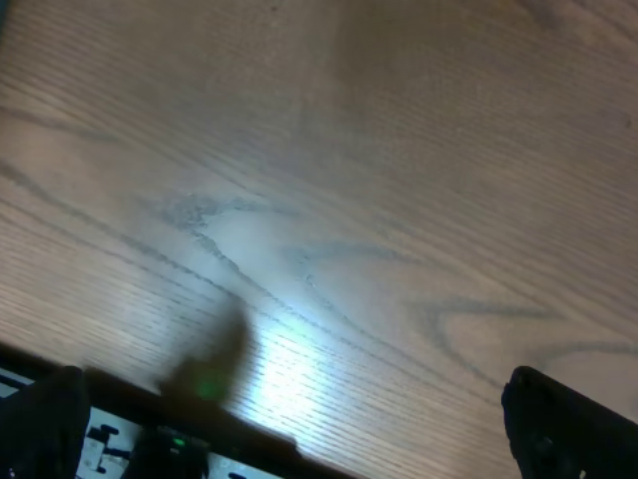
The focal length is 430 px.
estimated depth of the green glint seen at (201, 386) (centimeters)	36.3
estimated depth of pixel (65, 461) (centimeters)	8.6
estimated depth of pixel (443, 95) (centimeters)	31.3
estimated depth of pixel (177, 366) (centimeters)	35.9
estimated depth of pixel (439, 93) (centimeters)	31.3
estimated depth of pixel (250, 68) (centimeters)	30.7
